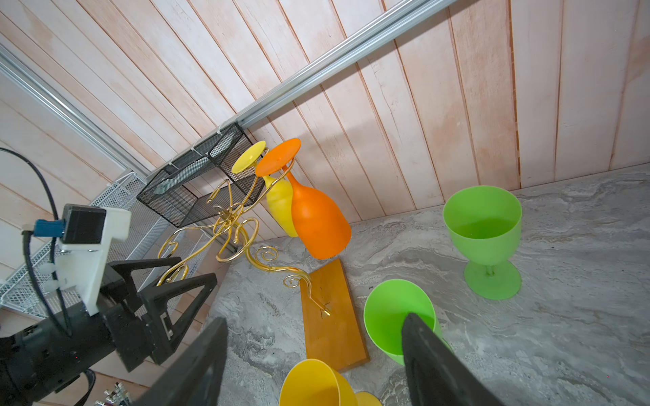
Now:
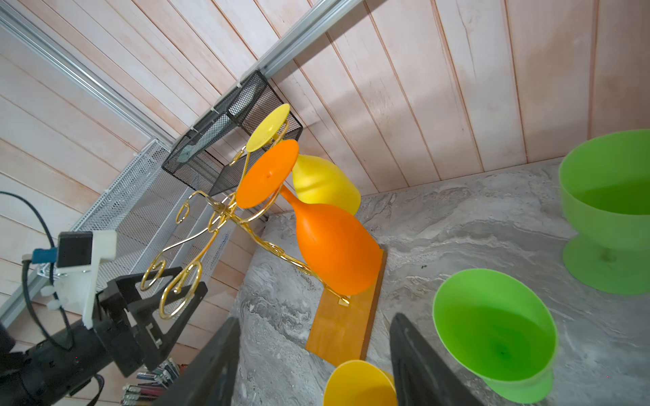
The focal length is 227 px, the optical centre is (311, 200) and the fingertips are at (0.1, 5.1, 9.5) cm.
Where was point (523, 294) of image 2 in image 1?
[421, 296]
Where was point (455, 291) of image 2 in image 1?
[380, 300]
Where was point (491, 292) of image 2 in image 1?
[405, 299]
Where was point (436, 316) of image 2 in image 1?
[367, 322]
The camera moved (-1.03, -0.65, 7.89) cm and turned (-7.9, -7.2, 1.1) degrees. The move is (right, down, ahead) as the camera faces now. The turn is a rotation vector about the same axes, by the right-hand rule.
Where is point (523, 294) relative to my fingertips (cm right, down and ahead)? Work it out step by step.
In image 1: (421, 296)
Lens distortion: small
Corrected for the turn = (421, 296) rotated by (7.9, 7.2, -1.1) degrees = (454, 264)
Shift in x = 454 - 523 = -69 px
Pixels from centre = 454 - 311 = 143 px
Depth = (focal length · move right - pixels from centre · move ahead) / shift = (227 · (-1.03) - 143 · 7.89) / (-69) = (-233.81 - 1128.27) / (-69) = -1362.08 / (-69) = 19.7 cm
Right of the camera ≈ 18.5 cm
Down from the camera ≈ 7.6 cm
From the fingertips = (right, down, depth) - fingertips = (18.5, 7.6, 19.7) - (0.1, 5.1, 9.5) = (18.4, 2.5, 10.2) cm
Would closing now pinch that exact spot? no
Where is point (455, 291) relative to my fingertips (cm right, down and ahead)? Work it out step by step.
In image 1: (380, 300)
Lens distortion: small
Corrected for the turn = (380, 300) rotated by (7.9, 7.2, -1.1) degrees = (410, 267)
Shift in x = 410 - 455 = -45 px
Pixels from centre = 410 - 311 = 99 px
Depth = (focal length · move right - pixels from centre · move ahead) / shift = (227 · (-1.03) - 99 · 7.89) / (-45) = (-233.81 - 781.11) / (-45) = -1014.92 / (-45) = 22.6 cm
Right of the camera ≈ 14.3 cm
Down from the camera ≈ 8.5 cm
From the fingertips = (right, down, depth) - fingertips = (14.3, 8.5, 22.6) - (0.1, 5.1, 9.5) = (14.2, 3.4, 13.1) cm
Would closing now pinch that exact spot? no
